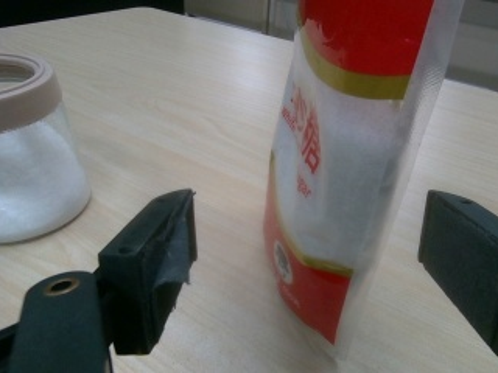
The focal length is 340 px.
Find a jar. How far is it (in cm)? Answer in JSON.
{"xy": [10, 156], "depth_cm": 17.5}
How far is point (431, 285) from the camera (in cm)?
21.1
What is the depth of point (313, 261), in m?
0.14
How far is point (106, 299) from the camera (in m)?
0.06
